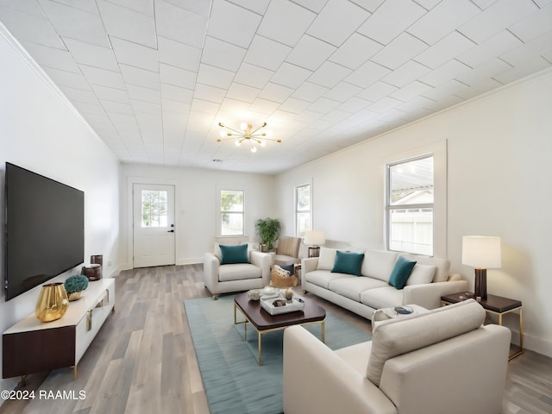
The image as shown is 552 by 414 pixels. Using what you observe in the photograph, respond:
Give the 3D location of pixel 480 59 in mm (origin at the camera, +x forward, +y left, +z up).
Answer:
(2082, -1696, 1224)

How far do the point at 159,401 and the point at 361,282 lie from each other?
253 cm

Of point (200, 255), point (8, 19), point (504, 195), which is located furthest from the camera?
point (200, 255)

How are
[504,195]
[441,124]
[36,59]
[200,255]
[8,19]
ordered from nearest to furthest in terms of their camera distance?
[8,19], [36,59], [504,195], [441,124], [200,255]

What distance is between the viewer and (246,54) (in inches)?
78.8

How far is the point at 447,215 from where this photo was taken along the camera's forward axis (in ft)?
10.2

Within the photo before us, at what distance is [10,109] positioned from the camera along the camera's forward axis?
1.84 m

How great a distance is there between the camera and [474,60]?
2.11 m

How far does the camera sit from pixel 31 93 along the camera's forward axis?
6.90 feet

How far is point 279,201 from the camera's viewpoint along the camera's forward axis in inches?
287

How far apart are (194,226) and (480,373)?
630 cm

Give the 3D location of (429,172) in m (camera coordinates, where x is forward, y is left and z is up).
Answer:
(3.41, -2.08, 0.47)

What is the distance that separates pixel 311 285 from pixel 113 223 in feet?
13.9

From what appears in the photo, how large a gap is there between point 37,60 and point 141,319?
9.20 feet

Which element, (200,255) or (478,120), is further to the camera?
(200,255)

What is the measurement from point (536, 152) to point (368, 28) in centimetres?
204

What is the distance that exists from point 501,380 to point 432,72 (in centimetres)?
238

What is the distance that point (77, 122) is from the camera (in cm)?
316

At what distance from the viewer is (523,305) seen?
244cm

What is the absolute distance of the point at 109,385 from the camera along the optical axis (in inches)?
74.5

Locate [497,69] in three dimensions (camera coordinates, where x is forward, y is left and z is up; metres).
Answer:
(2.24, -1.97, 1.23)

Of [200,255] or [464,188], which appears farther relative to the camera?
[200,255]

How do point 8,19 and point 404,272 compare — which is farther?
point 404,272
